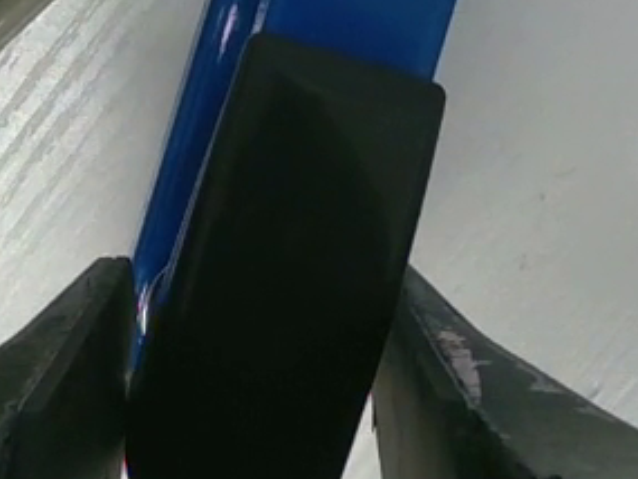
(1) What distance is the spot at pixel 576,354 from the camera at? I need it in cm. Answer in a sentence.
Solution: Looking through the camera, the spot at pixel 576,354 is about 18.4cm away.
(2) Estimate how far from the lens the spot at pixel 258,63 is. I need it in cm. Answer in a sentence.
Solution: The camera is separated from the spot at pixel 258,63 by 11.6cm.
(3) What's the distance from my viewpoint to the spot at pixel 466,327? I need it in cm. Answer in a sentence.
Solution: The spot at pixel 466,327 appears at a camera distance of 11.3cm.
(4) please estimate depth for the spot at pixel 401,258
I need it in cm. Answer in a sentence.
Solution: Measured from the camera, the spot at pixel 401,258 is 12.2cm away.
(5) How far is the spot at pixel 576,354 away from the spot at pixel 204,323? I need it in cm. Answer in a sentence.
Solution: The distance from the spot at pixel 576,354 to the spot at pixel 204,323 is 9.1cm.
